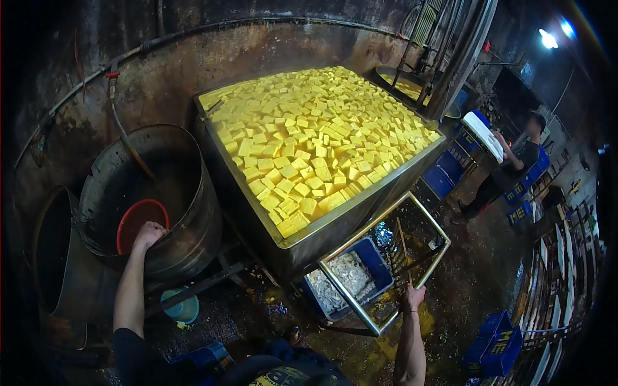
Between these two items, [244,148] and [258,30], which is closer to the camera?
[244,148]

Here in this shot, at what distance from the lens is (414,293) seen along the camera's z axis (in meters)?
0.49

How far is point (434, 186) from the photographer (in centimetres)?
175.6

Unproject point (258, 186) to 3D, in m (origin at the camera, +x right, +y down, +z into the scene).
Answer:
(-0.171, -0.030, 0.670)

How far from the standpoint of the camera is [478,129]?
113.4 cm

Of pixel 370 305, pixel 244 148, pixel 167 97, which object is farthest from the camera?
pixel 370 305

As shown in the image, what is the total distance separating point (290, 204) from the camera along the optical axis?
0.65 m

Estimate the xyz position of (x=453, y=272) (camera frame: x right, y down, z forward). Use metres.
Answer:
(1.445, 0.770, 1.476)

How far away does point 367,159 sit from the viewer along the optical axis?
0.82 metres

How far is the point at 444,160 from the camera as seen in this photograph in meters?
1.77

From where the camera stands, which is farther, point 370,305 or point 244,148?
point 370,305

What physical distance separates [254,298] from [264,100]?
49.51 inches

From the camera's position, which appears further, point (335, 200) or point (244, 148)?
point (244, 148)

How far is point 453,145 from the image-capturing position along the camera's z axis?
6.407 ft

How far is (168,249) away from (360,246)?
42.06 inches

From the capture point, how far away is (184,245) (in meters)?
0.51

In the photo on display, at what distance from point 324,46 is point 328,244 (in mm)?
1425

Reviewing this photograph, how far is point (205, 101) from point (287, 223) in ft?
2.85

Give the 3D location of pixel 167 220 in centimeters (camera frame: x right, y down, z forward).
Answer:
(-55.7, 10.0, 63.7)

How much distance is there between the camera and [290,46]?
1.09 meters

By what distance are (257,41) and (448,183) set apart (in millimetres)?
2059

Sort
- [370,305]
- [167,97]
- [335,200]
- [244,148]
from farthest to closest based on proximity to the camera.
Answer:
1. [370,305]
2. [167,97]
3. [244,148]
4. [335,200]

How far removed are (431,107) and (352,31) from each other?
90.0cm
